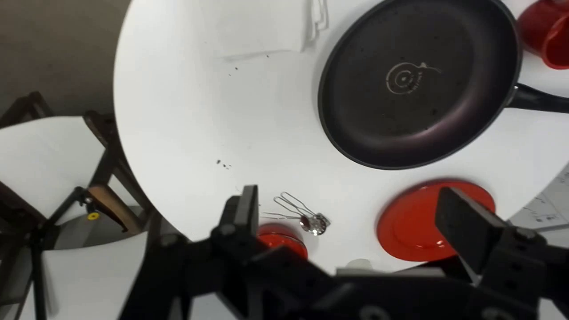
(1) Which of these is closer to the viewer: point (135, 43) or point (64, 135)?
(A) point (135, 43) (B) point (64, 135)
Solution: A
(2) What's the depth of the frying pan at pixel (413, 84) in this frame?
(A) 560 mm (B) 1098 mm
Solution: A
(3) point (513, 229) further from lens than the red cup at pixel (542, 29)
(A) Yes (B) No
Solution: B
